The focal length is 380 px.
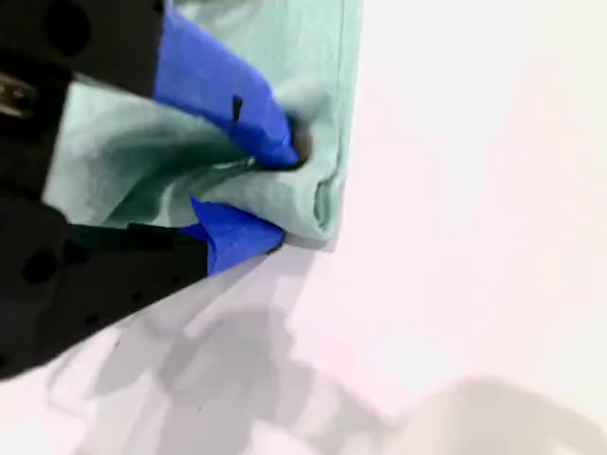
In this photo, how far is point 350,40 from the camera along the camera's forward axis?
14.2 cm

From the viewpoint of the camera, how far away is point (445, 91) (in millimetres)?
126

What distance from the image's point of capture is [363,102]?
0.139 m

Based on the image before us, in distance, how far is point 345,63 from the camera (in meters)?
0.141

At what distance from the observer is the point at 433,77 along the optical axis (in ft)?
0.421

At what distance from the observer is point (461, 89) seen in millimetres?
123

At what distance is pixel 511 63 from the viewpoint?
117mm

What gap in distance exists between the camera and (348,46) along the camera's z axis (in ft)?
0.465

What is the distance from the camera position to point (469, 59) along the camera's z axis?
0.123 meters

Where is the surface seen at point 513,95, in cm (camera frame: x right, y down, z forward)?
(6.5, -4.3, 11.6)
